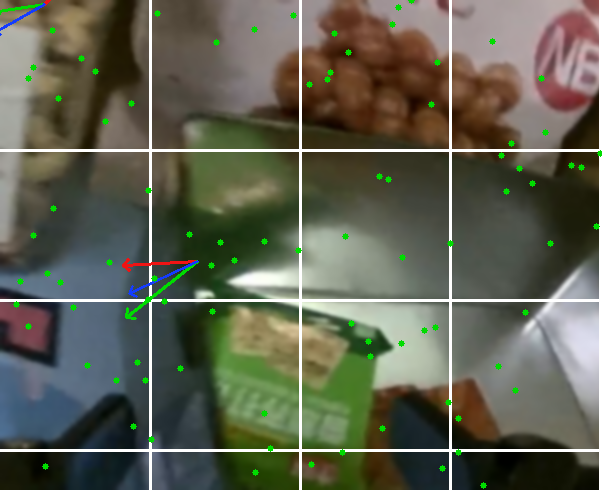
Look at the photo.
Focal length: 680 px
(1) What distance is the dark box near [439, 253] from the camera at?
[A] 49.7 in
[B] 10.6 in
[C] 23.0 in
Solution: [B] 10.6 in
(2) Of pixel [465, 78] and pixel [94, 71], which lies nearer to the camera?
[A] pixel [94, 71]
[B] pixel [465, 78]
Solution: [A] pixel [94, 71]
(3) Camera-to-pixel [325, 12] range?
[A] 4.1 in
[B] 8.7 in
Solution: [B] 8.7 in
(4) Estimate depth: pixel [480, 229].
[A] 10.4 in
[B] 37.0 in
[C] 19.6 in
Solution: [A] 10.4 in
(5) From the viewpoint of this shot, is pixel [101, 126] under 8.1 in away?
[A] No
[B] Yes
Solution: [A] No
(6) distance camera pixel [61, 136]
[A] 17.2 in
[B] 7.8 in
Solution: [B] 7.8 in
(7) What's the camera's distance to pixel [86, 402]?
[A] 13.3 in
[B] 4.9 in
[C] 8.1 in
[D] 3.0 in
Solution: [C] 8.1 in
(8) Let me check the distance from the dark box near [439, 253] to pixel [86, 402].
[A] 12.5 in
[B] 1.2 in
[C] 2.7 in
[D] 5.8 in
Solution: [D] 5.8 in
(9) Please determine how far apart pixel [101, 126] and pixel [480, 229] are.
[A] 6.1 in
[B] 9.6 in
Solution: [A] 6.1 in
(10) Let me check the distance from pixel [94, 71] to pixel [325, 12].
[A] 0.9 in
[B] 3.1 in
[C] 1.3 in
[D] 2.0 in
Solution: [B] 3.1 in
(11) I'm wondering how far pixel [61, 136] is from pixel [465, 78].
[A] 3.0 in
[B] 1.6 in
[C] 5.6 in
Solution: [C] 5.6 in
